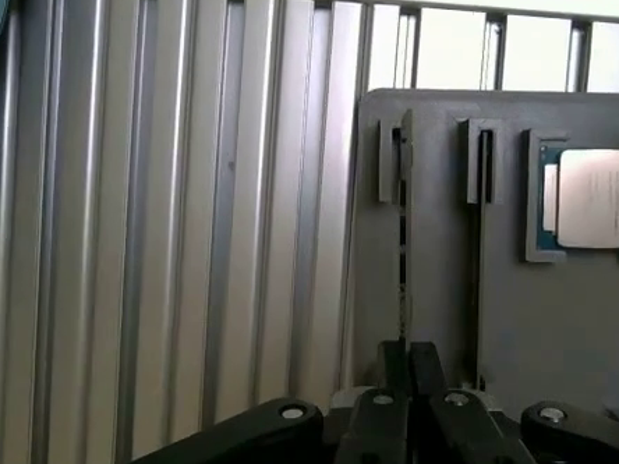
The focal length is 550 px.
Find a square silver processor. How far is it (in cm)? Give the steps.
Position in the image: (602, 183)
Edge pixels: (603, 149), (603, 247)
Span in the image = 247 - 149 = 98 px
Real span ≈ 4.2 cm
Depth = focal length × real span / span in the image = 550 × 4.2 / 98 = 23.6 cm
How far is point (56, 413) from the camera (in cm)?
25.9
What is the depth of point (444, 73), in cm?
25.4
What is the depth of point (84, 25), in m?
0.253
